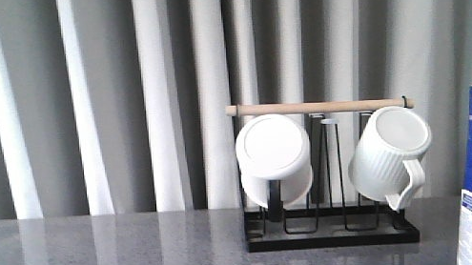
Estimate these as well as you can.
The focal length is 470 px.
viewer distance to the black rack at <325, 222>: 68.6 centimetres
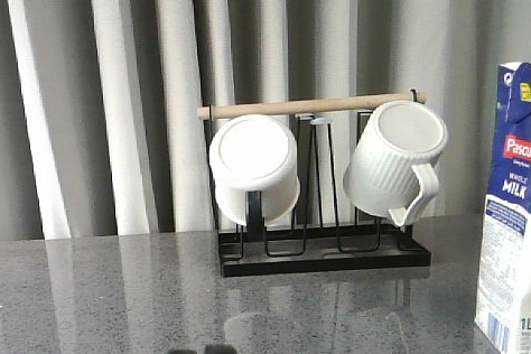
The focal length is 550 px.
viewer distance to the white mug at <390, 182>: 55.0 centimetres
